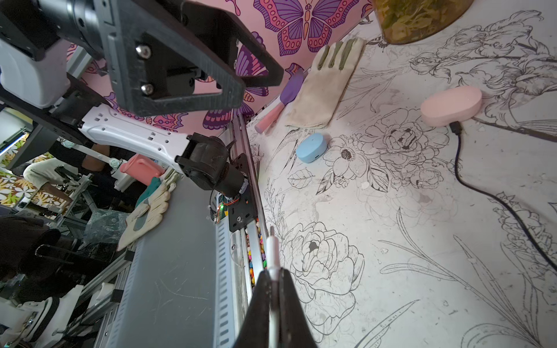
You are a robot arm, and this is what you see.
Between the point at <380, 142> and the white charging plug at <271, 245>, what's closest to the camera? Reply in plain English.
Looks like the white charging plug at <271, 245>.

I'd like the distance from the camera to the point at <266, 227>. Reply in plain English.
36.6 centimetres or so.

Please tell me the depth of the point at <381, 18> as seen from the camera. Reply in plain English.
It's roughly 37.7 centimetres from the lens.

Of the point at <432, 282> and the point at <201, 204>, which one is farther from the camera? Reply in plain English.
Farther: the point at <201, 204>

